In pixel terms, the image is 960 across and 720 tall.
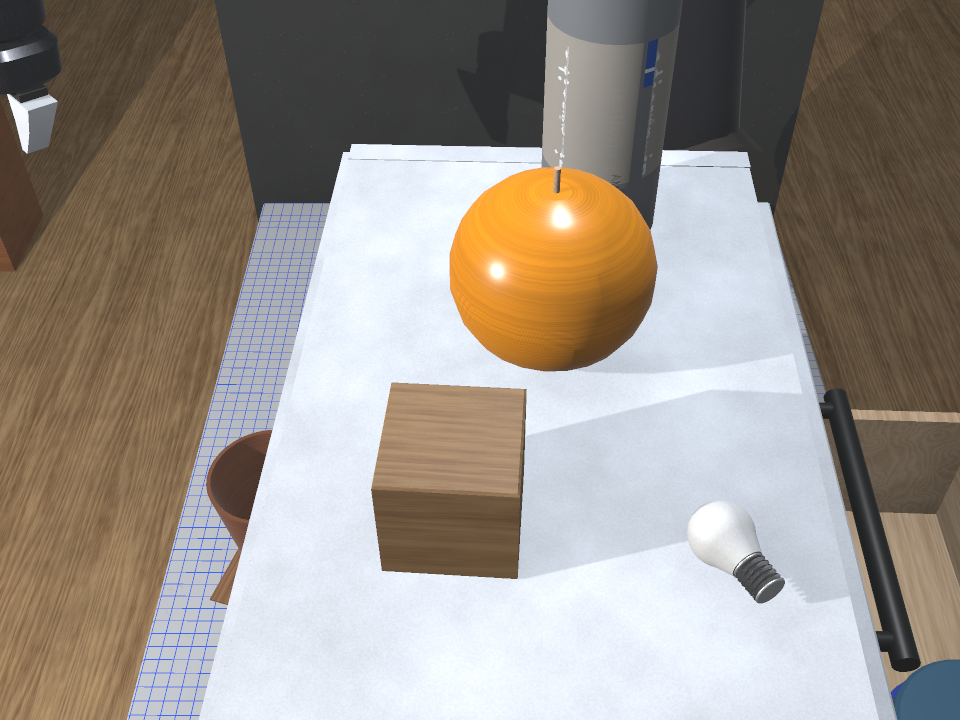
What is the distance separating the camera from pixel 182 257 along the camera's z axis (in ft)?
6.996

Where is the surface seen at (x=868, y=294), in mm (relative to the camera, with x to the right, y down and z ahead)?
(759, -128, 2032)

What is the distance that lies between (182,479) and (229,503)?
960mm

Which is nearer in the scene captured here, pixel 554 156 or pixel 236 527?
pixel 554 156

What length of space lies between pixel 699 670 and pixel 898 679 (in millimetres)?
335

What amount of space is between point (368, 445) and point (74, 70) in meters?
2.612

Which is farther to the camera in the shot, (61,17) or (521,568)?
(61,17)

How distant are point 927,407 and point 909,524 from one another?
49.03 inches

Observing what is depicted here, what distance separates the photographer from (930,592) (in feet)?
2.108

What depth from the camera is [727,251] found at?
0.476 m

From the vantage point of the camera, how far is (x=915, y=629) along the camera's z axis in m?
0.624

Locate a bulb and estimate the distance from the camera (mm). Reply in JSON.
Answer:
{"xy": [733, 547], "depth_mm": 339}

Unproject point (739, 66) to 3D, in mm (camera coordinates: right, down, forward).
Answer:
(206, -233, 827)

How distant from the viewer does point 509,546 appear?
33.8 centimetres

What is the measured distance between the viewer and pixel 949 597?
0.640 metres

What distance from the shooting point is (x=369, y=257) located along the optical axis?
18.72 inches

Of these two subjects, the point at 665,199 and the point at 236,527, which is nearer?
the point at 665,199

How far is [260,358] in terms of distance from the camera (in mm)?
1005
